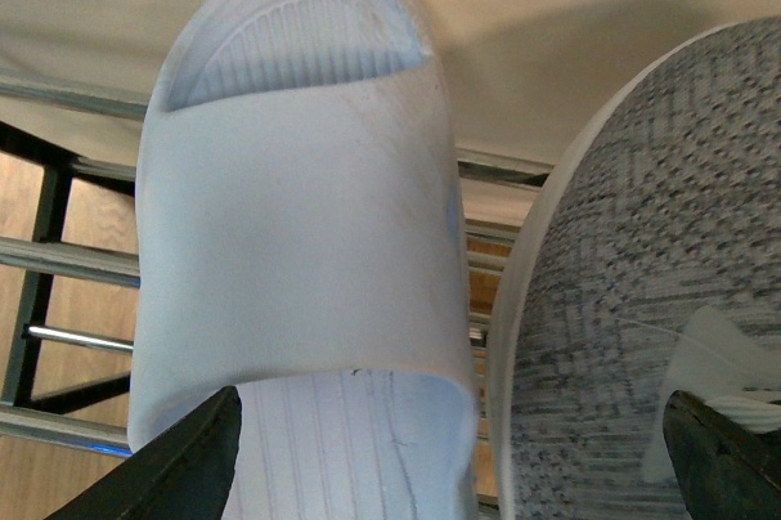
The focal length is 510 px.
(1) How much up-down offset separates the sneaker from the TCP's approach line in the tool frame? Round it.
Solution: 1cm up
(2) How much up-down offset separates the slipper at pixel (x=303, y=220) from the TCP's approach line in the tool frame?
a: 2cm up
b: 2cm down
Solution: a
(3) How far is the slipper displaced sideways from the gripper fingers?
a: 3cm to the right
b: 3cm to the left
Solution: b
(4) How far in the gripper's pointing direction does the slipper lie beyond the fingertips?
a: 7cm
b: 4cm
Solution: b
(5) I'd like the distance from the camera to the sneaker.
a: 8cm
b: 11cm
Solution: b
